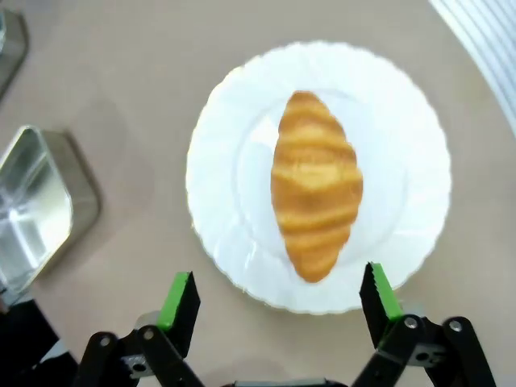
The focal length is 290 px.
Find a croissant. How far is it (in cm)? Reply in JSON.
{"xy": [316, 175], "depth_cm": 19.4}
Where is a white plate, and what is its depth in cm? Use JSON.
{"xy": [388, 118], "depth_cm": 21.7}
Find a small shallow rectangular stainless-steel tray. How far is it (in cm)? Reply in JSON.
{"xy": [49, 203], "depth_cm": 28.8}
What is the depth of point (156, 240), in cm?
27.0
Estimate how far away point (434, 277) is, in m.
0.232
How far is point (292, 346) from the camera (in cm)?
25.9
